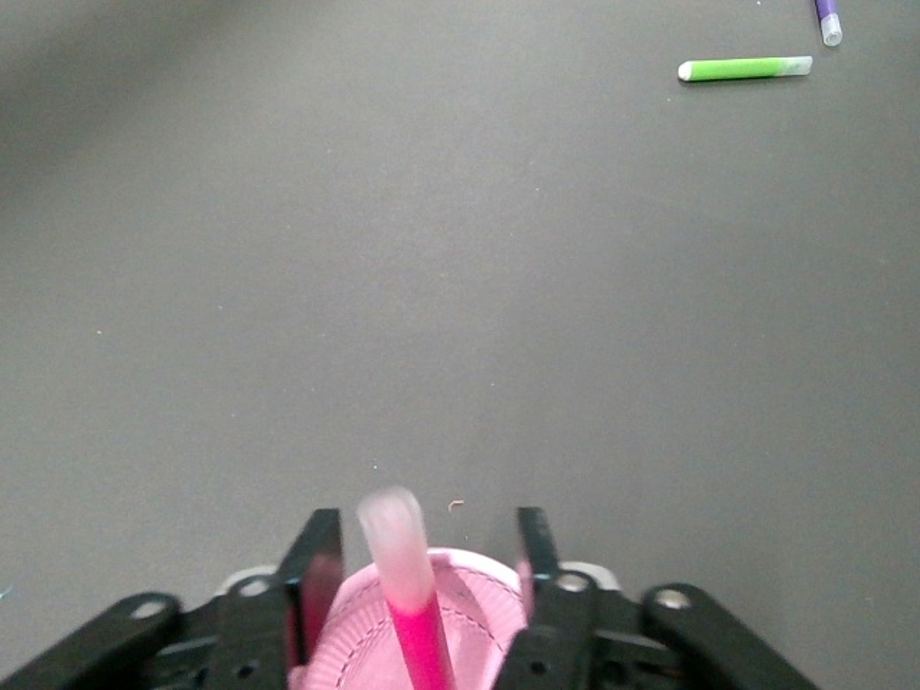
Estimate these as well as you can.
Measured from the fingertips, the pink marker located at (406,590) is 0.017 metres away.
